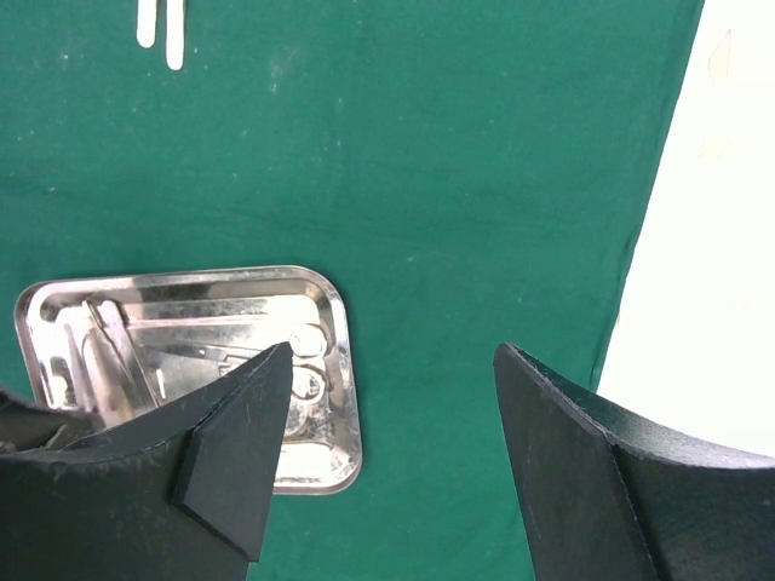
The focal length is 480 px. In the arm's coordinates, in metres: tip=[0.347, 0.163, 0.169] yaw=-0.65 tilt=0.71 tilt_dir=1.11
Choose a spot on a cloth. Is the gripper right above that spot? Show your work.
Cloth: at (448, 156)
Going straight down, the gripper lands at: (433, 283)
Gap right in the picture ≈ 0.008 m
Gap up in the picture ≈ 0.077 m
Picture right, in the arm's axes = (cos(yaw), sin(yaw)) = (cos(-0.65), sin(-0.65)) = (0.796, -0.605)
Picture up, in the arm's axes = (-sin(yaw), cos(yaw)) = (0.605, 0.796)
Move = gap right × picture right + gap up × picture up = 0.008 × (0.796, -0.605) + 0.077 × (0.605, 0.796) = (0.053, 0.056) m
Goal = tip + move = (0.347, 0.163) + (0.053, 0.056) = (0.400, 0.219) m
Distance to move = √(0.053² + 0.056²) = 0.077 m
Lined up (within 0.02 m)? 0.077 ≥ 0.02, so no
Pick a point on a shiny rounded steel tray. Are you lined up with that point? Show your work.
Shiny rounded steel tray: at (116, 345)
Going straight down, the gripper lands at: (433, 283)
Gap right in the picture ≈ -0.227 m
Gap up in the picture ≈ -0.051 m
Picture right, in the arm's axes = (cos(yaw), sin(yaw)) = (cos(-0.65), sin(-0.65)) = (0.796, -0.605)
Picture up, in the arm's axes = (-sin(yaw), cos(yaw)) = (0.605, 0.796)
Move = gap right × picture right + gap up × picture up = -0.227 × (0.796, -0.605) + (-0.051) × (0.605, 0.796) = (-0.212, 0.097) m
Goal = tip + move = (0.347, 0.163) + (-0.212, 0.097) = (0.135, 0.260) m
Distance to move = √((-0.212)² + 0.097²) = 0.233 m
Lined up (within 0.02 m)? 0.233 ≥ 0.02, so no
